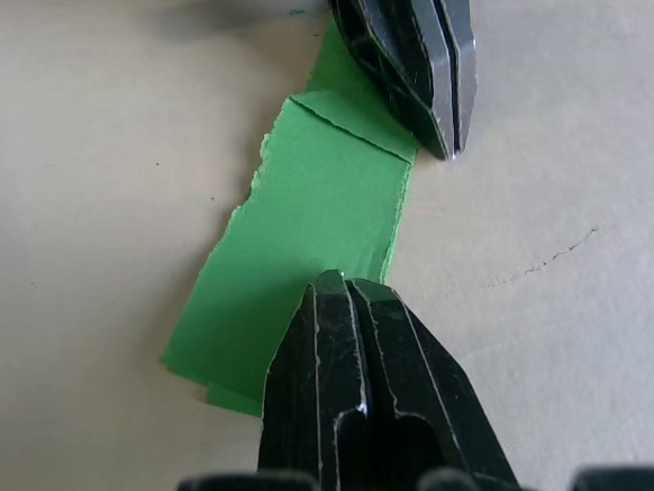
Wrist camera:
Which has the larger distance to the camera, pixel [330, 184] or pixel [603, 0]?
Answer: pixel [603, 0]
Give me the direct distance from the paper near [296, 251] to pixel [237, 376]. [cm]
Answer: about 3.3 centimetres
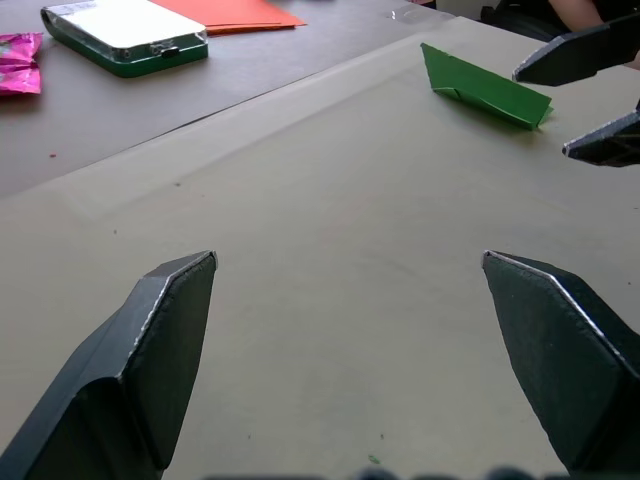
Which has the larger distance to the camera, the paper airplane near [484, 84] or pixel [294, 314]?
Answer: the paper airplane near [484, 84]
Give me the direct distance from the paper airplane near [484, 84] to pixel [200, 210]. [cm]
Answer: about 28.1 centimetres
